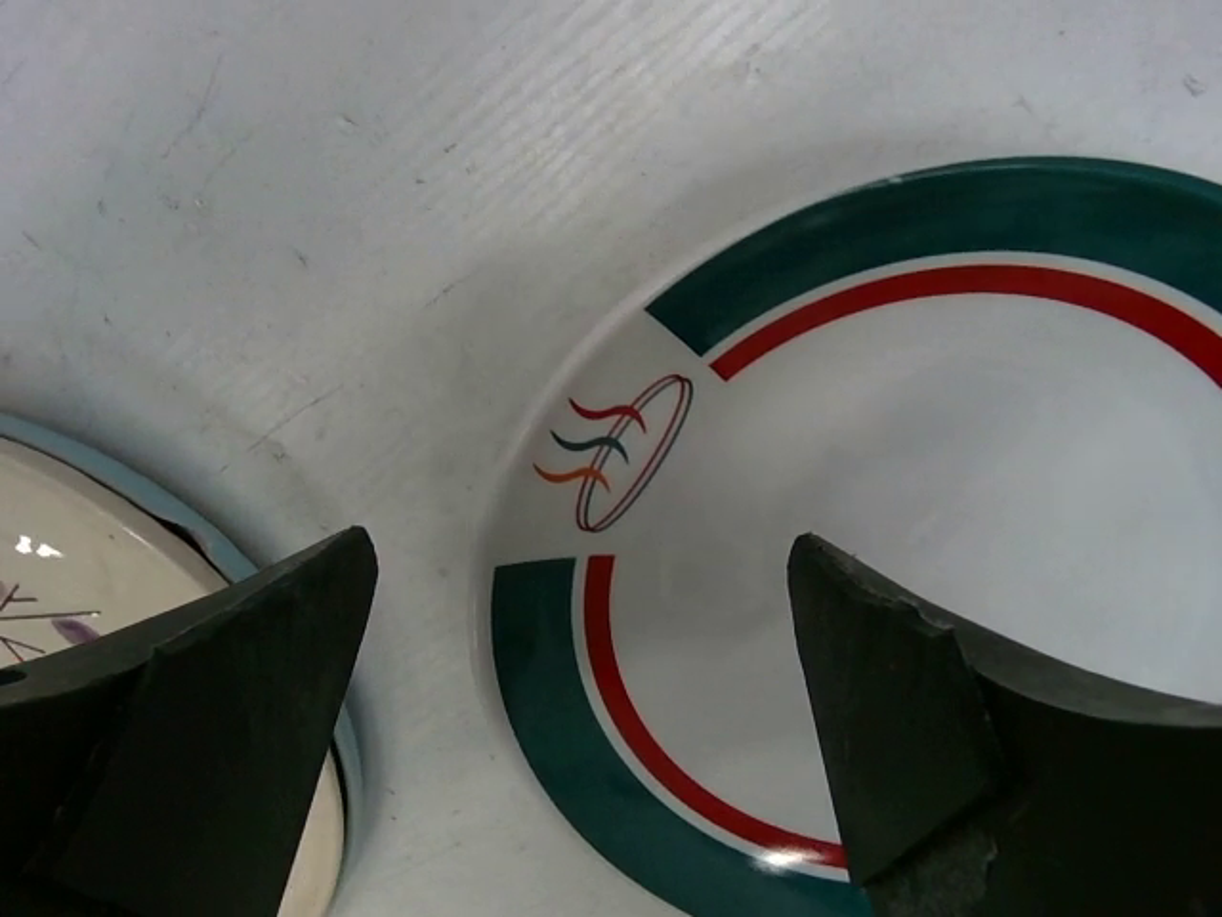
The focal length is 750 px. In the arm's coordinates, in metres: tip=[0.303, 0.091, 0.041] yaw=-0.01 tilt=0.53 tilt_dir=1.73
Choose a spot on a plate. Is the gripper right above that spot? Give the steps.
Plate: at (951, 371)
Going straight down, the gripper lands at: (590, 517)
Gap right in the picture ≈ 0.076 m
Gap up in the picture ≈ 0.033 m
Picture right, in the arm's axes = (cos(yaw), sin(yaw)) = (cos(-0.01), sin(-0.01)) = (1.000, -0.010)
Picture up, in the arm's axes = (-sin(yaw), cos(yaw)) = (0.010, 1.000)
Move = gap right × picture right + gap up × picture up = 0.076 × (1.000, -0.010) + 0.033 × (0.010, 1.000) = (0.076, 0.032) m
Goal = tip + move = (0.303, 0.091) + (0.076, 0.032) = (0.379, 0.123) m
Distance to move = √(0.076² + 0.032²) = 0.082 m
Lined up (within 0.02 m)? 0.082 ≥ 0.02, so no
